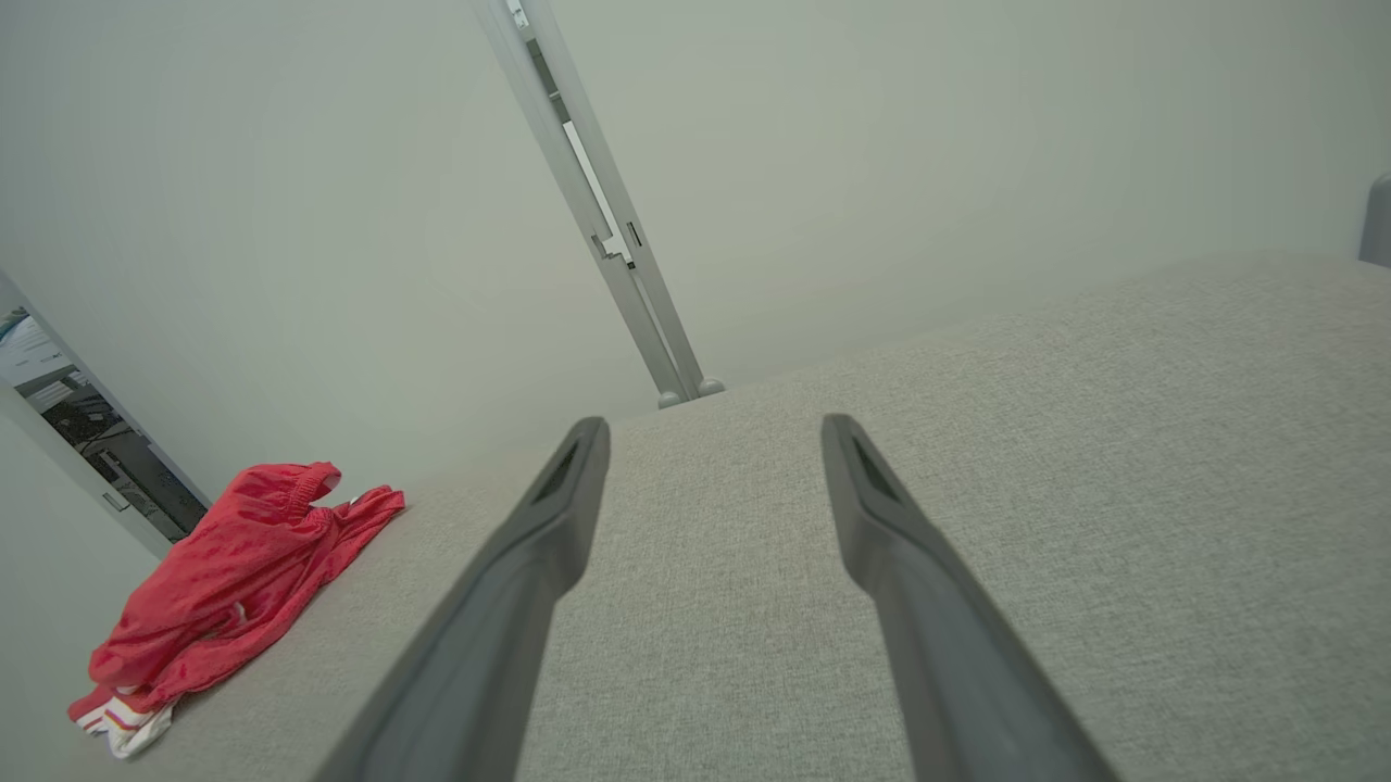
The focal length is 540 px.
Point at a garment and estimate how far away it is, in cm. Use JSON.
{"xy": [214, 606], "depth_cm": 38.7}
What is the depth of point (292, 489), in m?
0.471
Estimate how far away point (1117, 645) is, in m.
0.191
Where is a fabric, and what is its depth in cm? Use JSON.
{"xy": [1132, 436], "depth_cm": 26.7}
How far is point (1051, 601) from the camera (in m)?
0.213
